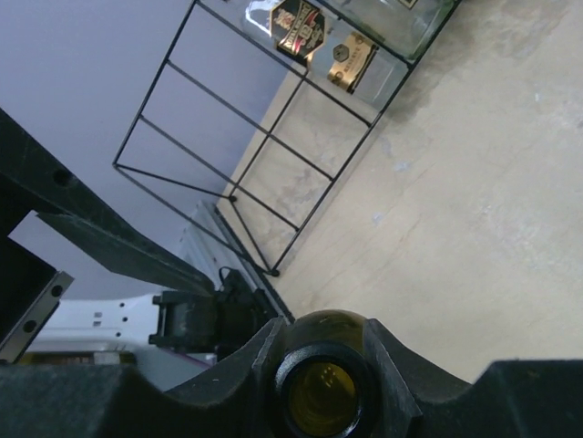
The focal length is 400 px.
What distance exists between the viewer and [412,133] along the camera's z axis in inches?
18.48

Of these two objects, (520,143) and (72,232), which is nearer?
(72,232)

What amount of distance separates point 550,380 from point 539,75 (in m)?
0.434

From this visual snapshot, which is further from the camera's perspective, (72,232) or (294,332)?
(72,232)

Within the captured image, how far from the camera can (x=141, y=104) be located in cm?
61.9

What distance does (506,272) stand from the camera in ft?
1.155

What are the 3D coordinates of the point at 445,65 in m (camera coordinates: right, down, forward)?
(0.183, -0.182, 0.453)

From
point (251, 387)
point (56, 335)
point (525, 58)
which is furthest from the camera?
point (56, 335)

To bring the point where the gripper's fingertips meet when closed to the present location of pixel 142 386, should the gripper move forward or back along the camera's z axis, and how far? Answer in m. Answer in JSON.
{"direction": "back", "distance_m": 0.110}

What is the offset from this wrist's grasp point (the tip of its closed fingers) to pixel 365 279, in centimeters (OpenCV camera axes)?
(7.8, 3.6, 32.8)

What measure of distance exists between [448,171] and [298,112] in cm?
30.1

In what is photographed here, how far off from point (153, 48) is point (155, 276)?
1.746 feet

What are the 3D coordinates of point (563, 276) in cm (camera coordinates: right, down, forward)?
(23.4, 4.9, 31.6)

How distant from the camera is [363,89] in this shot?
463 mm

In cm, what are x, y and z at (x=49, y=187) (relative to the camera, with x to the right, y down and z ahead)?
(-10.4, -1.3, 18.0)

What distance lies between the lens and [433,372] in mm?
79

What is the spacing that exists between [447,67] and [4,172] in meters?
0.441

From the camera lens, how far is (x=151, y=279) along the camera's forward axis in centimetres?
20.6

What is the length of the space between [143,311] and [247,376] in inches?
18.06

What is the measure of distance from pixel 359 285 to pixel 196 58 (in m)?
0.452

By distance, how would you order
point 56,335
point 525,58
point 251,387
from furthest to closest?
point 56,335
point 525,58
point 251,387

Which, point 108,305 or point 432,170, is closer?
point 432,170

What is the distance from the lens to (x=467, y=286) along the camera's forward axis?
37.7 centimetres

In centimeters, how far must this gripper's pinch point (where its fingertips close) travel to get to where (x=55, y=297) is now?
15.2

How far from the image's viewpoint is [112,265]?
0.210m

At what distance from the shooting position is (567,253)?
0.317m

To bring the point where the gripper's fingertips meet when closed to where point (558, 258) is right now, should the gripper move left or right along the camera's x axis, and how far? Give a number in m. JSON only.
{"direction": "right", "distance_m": 0.221}
